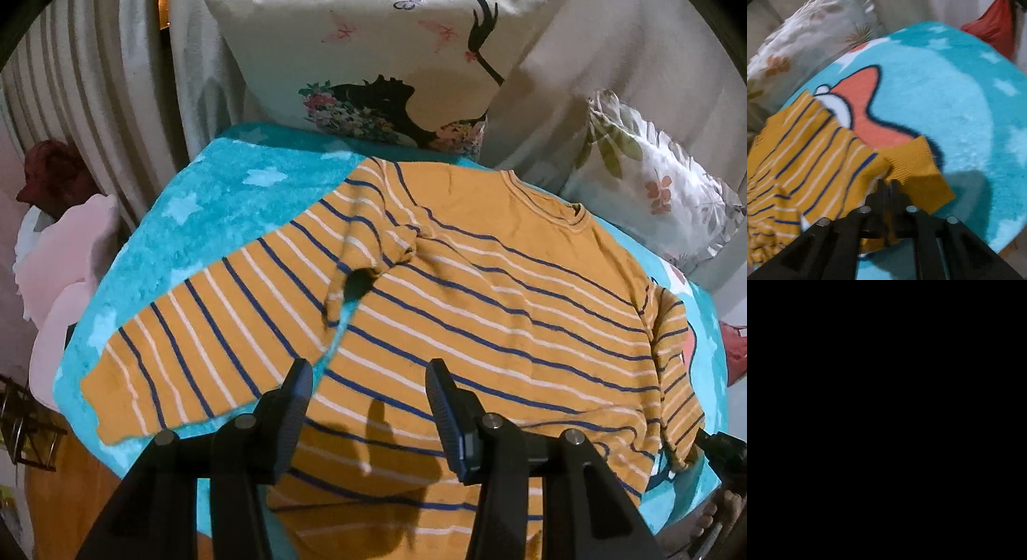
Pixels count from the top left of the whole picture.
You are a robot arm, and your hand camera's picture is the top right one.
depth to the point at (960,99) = 15.6 cm.
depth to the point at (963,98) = 15.5 cm.
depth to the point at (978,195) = 10.3 cm.
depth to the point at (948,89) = 17.0 cm.
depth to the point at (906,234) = 5.9 cm.
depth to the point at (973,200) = 10.3 cm.
